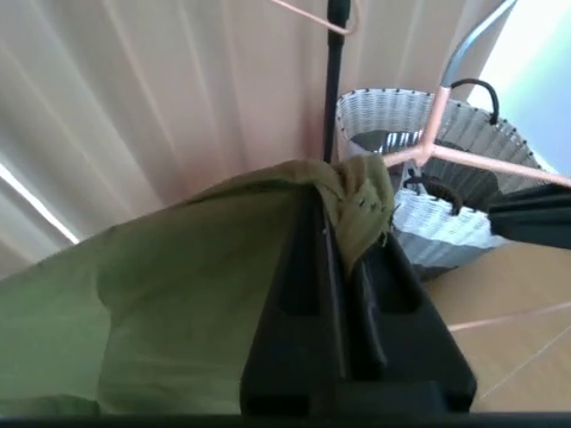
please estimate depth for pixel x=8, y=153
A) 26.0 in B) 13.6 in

A

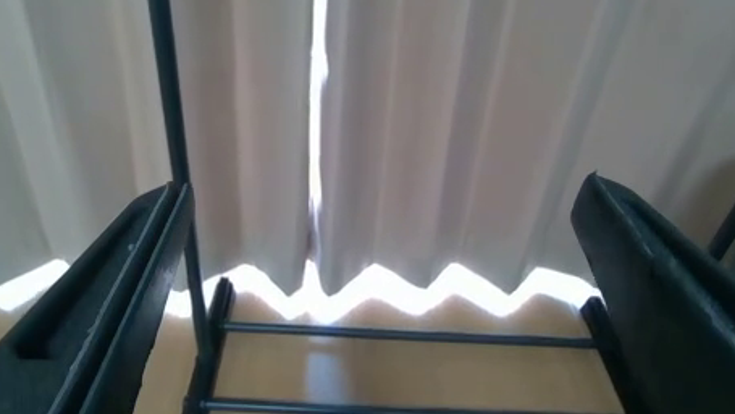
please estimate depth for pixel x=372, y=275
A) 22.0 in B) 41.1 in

B

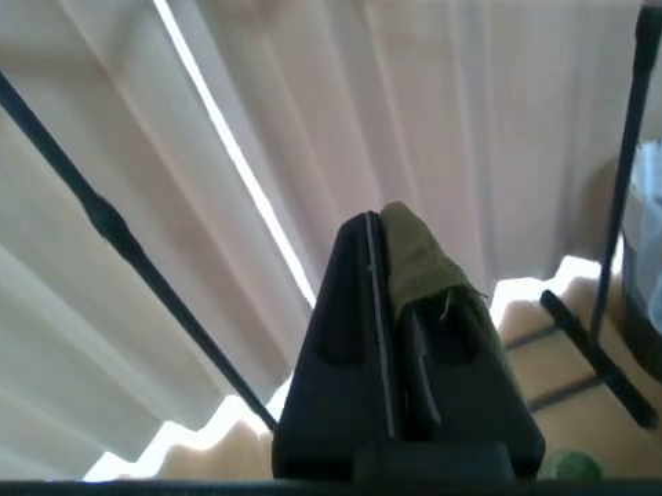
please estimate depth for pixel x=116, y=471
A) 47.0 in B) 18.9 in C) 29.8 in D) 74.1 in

A

